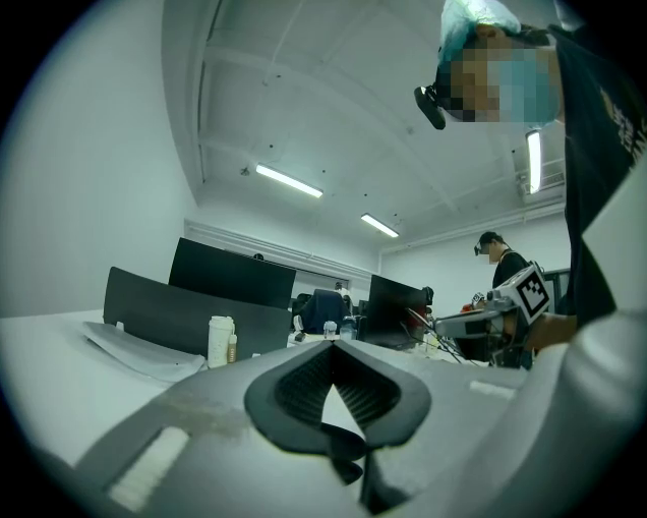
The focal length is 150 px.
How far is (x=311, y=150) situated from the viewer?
2304 millimetres

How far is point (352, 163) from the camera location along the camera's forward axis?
2454 millimetres

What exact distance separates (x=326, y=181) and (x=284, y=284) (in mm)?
2762

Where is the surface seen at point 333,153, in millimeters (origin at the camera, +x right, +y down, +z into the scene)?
(160, -1808, 2313)

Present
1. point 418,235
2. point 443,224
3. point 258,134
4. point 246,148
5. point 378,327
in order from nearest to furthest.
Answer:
point 378,327 < point 258,134 < point 246,148 < point 443,224 < point 418,235

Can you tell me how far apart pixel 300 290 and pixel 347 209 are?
2295 millimetres

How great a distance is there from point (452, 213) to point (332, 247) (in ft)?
10.29

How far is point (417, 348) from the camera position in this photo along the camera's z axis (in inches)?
37.27

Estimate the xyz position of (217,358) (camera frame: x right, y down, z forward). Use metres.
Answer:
(-0.352, 0.329, 0.395)

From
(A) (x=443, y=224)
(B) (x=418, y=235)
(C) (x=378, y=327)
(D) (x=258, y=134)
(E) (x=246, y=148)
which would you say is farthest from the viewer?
(B) (x=418, y=235)

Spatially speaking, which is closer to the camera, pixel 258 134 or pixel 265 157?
pixel 258 134

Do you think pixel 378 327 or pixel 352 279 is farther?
pixel 352 279

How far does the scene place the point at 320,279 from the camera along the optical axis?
13.009 feet

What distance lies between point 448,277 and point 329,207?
3.19 meters

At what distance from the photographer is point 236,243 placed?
115.13 inches

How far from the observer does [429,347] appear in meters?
0.85

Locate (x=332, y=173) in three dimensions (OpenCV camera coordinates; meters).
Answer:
(0.163, -1.649, 2.729)

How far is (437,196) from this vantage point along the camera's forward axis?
2.66 metres

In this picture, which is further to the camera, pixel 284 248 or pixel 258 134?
pixel 284 248

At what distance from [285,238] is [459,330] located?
11.490 ft

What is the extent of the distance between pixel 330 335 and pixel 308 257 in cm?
255.6

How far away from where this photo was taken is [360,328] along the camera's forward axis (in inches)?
30.00

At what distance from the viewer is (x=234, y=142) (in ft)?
7.13
